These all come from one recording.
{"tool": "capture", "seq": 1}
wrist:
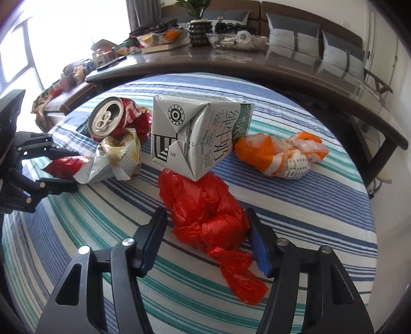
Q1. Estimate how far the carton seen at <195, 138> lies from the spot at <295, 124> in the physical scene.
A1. about 19.7 centimetres

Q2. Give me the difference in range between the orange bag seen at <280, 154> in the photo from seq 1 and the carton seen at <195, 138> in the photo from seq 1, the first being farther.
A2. about 4.5 centimetres

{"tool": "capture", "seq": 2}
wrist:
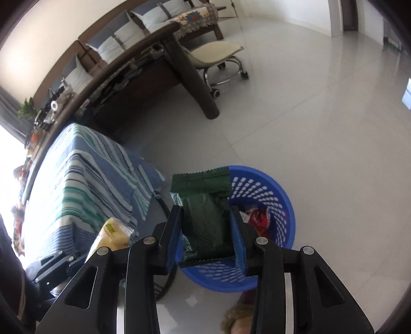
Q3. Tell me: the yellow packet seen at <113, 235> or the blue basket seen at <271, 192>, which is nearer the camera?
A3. the yellow packet

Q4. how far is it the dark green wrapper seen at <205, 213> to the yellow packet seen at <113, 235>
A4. about 9.1 centimetres

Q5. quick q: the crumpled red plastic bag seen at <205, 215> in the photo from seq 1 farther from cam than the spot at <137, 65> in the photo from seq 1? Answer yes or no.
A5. no

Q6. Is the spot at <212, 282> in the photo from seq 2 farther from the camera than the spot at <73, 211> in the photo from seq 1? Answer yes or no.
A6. yes

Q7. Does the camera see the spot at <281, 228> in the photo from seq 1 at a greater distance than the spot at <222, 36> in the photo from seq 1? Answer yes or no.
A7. no

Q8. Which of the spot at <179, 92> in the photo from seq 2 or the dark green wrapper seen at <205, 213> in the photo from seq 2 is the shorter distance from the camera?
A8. the dark green wrapper seen at <205, 213> in the photo from seq 2

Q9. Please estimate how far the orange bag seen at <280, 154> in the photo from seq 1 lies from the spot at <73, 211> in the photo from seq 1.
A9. about 22.5 centimetres

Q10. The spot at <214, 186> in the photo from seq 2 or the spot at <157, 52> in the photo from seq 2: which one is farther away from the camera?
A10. the spot at <157, 52> in the photo from seq 2

